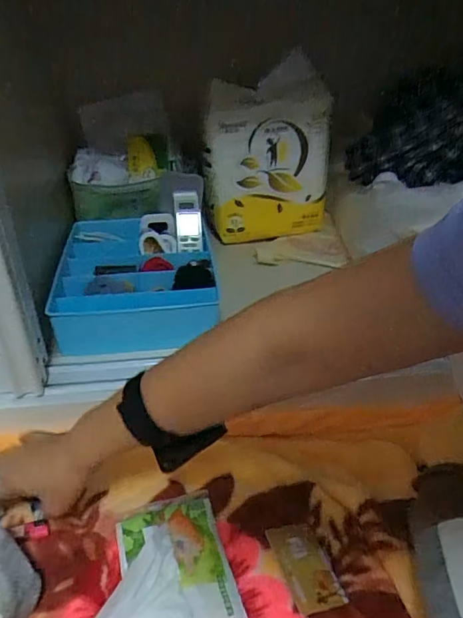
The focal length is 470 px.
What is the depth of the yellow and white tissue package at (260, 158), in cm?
95.6
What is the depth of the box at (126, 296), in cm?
78.7
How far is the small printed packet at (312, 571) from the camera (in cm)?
47.5
